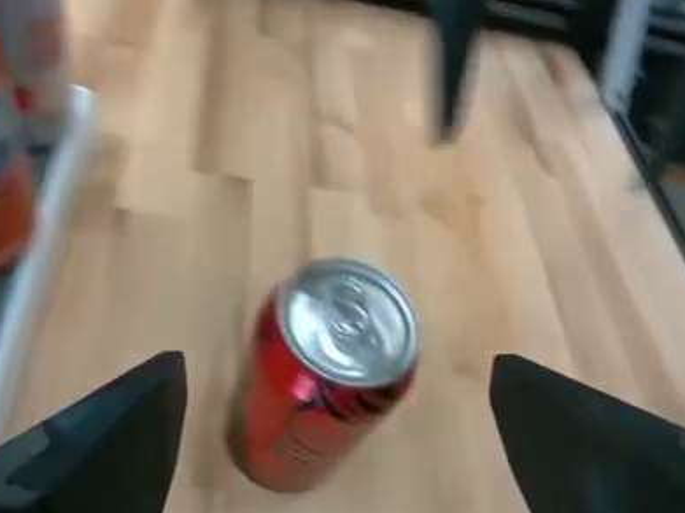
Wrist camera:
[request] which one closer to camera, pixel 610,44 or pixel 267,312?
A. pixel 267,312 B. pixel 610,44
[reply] A
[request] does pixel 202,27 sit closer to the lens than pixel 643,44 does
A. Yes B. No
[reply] A
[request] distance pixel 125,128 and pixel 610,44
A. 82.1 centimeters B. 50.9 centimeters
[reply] B
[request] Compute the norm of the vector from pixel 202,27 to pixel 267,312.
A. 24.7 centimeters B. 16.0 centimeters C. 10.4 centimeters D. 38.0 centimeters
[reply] D
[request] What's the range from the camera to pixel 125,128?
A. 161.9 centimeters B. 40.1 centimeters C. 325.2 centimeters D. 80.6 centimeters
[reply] B
